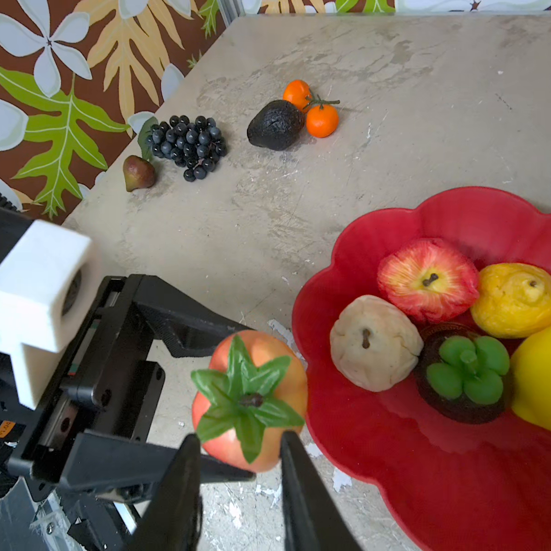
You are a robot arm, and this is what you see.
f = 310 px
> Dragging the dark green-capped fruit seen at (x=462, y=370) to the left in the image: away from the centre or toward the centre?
toward the centre
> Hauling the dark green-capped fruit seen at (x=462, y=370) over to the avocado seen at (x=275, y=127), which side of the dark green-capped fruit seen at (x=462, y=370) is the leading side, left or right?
left
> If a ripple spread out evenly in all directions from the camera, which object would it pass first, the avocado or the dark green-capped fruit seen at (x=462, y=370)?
the dark green-capped fruit
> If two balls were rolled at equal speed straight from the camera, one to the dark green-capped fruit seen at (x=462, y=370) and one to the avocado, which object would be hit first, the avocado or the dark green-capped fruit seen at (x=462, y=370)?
the dark green-capped fruit
